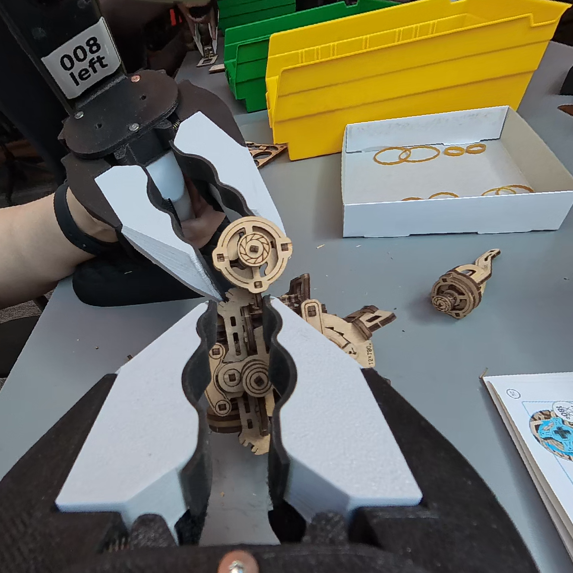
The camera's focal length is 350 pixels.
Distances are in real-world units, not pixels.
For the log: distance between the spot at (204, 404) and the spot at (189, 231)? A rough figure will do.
0.12 m
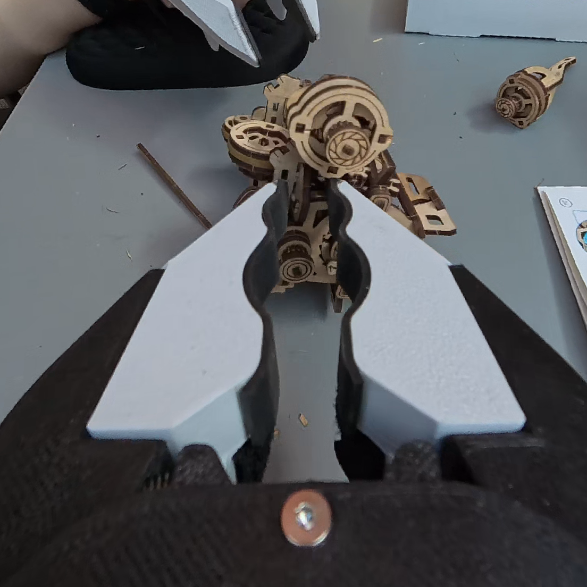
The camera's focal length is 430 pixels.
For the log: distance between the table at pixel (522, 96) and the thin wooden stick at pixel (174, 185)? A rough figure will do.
0.21 m
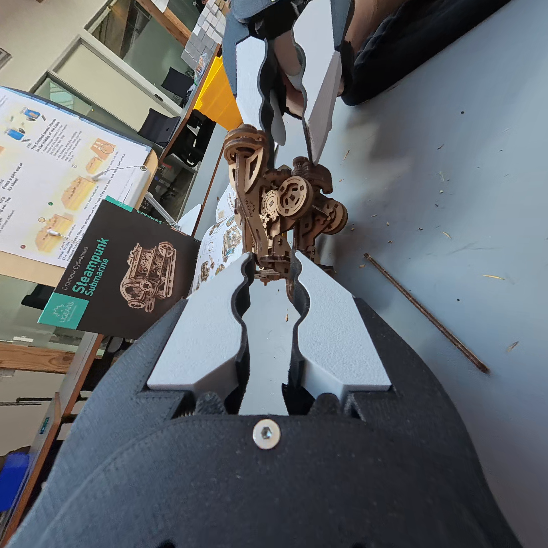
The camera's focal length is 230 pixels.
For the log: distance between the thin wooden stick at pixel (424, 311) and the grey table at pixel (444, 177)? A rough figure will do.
0.10 m
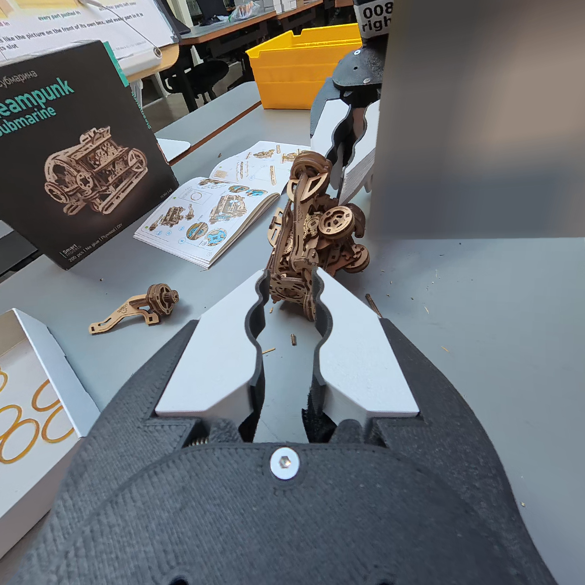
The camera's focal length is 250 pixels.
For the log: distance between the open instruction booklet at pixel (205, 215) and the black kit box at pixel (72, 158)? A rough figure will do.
0.15 m
